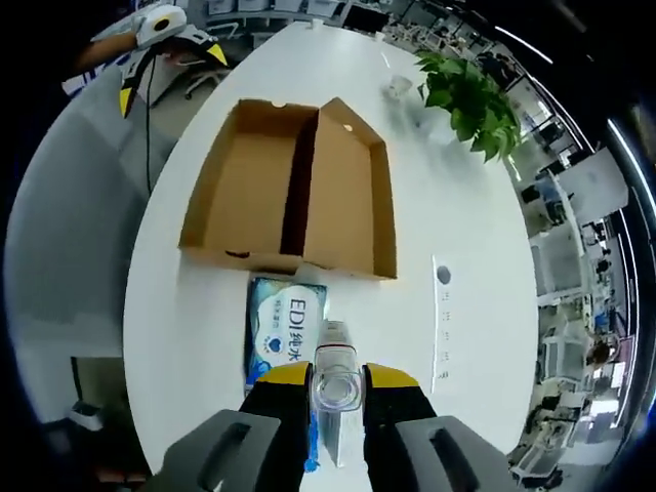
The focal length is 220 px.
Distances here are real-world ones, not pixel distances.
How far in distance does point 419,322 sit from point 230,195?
1.333ft

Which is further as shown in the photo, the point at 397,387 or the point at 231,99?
the point at 231,99

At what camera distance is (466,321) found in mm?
418

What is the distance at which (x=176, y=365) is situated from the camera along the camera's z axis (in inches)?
9.08

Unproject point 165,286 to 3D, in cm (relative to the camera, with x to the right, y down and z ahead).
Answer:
(-26.5, 3.6, 25.3)

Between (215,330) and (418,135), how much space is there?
688 mm

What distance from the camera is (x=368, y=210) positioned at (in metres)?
0.38

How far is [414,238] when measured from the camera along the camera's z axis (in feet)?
1.37

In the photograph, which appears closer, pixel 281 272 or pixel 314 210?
pixel 314 210

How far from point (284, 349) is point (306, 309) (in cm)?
5.6

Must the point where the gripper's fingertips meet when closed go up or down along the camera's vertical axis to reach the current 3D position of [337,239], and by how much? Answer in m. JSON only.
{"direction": "up", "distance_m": 0.088}

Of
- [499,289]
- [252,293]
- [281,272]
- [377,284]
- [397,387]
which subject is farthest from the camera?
[499,289]

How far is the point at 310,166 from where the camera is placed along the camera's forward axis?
0.31 meters

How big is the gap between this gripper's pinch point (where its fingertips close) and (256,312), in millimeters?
155

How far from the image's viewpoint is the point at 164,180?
28.3cm

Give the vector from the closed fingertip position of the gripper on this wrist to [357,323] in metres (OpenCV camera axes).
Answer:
(0.019, 0.042, 0.211)

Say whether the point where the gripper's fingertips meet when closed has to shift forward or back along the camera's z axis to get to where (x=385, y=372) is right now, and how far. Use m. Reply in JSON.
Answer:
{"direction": "back", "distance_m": 0.032}

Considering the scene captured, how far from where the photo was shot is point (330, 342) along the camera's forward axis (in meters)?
0.14

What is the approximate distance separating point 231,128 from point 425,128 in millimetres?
537

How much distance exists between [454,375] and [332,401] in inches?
16.34

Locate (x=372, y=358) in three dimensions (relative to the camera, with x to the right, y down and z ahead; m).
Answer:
(0.057, 0.157, 0.331)

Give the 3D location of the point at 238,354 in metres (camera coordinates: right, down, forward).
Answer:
(-0.144, 0.132, 0.270)

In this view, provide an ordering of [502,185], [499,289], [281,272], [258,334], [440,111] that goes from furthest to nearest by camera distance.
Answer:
[502,185]
[499,289]
[440,111]
[281,272]
[258,334]

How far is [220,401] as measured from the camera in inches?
9.44

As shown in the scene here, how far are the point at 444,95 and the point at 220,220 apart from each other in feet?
1.78

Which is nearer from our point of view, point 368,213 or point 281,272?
point 281,272

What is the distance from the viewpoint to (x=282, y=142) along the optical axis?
0.38 metres
